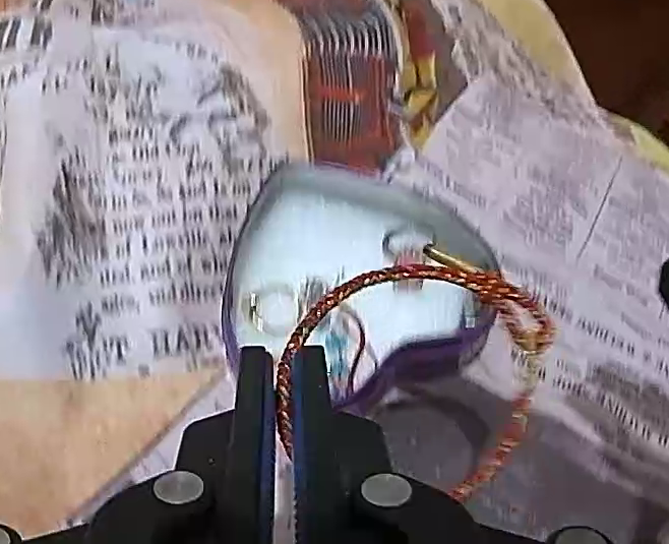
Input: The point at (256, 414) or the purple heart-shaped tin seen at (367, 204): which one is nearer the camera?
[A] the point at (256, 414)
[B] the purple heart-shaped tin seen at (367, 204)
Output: [A] the point at (256, 414)
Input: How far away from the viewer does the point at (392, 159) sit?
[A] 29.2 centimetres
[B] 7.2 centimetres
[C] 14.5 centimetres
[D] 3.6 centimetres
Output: [A] 29.2 centimetres
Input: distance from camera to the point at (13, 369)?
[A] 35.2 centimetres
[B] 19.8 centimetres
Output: [B] 19.8 centimetres
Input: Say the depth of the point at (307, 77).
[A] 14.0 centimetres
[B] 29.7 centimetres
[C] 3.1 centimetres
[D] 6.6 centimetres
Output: [B] 29.7 centimetres
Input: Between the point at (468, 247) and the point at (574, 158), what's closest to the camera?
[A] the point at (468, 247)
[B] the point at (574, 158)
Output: [A] the point at (468, 247)
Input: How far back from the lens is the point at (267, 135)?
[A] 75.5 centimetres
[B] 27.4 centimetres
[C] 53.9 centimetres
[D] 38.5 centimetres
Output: [B] 27.4 centimetres
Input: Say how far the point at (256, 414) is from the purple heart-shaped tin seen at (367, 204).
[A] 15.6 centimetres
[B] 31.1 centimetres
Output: [A] 15.6 centimetres
